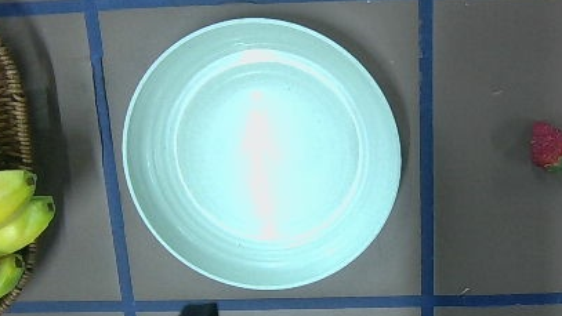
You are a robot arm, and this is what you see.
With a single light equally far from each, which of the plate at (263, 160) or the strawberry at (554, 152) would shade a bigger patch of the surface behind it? the plate
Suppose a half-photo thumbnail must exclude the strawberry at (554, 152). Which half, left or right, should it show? left
